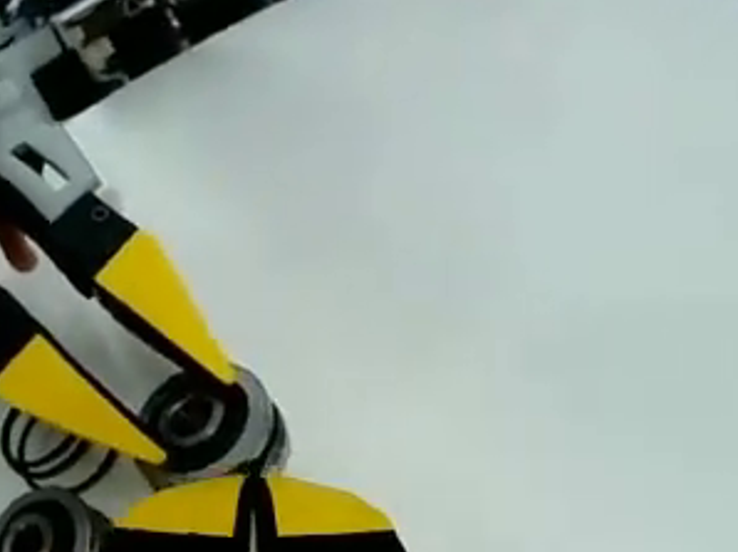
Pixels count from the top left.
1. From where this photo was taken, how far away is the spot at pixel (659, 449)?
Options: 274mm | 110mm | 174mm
110mm
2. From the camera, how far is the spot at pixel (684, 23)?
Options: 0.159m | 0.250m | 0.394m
0.250m
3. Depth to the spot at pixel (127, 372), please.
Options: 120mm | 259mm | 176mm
176mm
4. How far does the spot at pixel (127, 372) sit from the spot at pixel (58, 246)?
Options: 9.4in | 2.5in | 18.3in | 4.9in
2.5in
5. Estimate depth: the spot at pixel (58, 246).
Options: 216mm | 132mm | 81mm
132mm
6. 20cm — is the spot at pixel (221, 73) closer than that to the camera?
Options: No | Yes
No
